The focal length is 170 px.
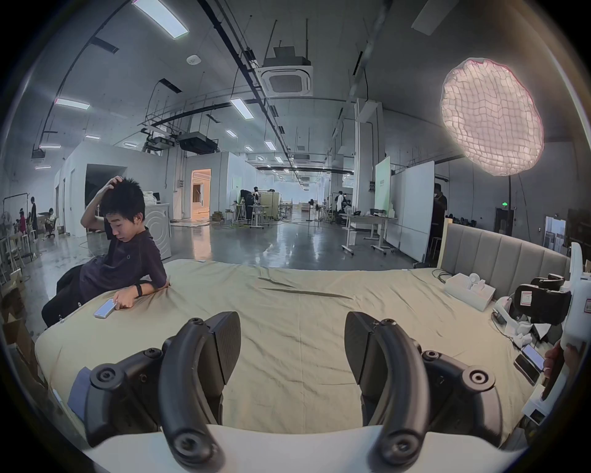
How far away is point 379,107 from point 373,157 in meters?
2.151

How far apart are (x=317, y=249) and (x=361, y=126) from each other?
504.0cm

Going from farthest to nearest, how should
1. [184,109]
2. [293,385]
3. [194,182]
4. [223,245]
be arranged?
[194,182]
[184,109]
[223,245]
[293,385]

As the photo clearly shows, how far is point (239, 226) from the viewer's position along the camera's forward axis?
5731 millimetres

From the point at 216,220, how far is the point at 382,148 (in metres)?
6.918

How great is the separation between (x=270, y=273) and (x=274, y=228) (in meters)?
4.714

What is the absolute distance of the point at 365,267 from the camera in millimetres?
2480

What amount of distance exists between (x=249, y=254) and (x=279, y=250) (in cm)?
57.3

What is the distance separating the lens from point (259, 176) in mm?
7102

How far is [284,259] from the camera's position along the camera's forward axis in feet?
9.281

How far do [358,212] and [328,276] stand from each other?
2.481 metres

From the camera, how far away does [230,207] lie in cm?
670.8

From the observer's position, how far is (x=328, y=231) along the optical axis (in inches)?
215.18

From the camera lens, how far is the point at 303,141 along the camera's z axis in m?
7.082

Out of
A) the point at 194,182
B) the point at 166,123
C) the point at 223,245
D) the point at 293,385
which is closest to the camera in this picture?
the point at 293,385

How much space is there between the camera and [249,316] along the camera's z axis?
56.3 cm

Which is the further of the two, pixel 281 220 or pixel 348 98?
pixel 281 220

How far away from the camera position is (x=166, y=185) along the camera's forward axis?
18.841 feet

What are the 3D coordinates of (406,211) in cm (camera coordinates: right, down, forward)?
(229.3, -54.3, 312.9)

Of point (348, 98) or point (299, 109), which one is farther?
point (299, 109)

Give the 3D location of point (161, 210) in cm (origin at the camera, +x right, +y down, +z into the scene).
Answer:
(-193.0, -38.3, 202.6)

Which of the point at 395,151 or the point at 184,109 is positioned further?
the point at 395,151

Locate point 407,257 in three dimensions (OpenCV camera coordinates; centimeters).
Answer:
(224.7, 40.7, 303.3)
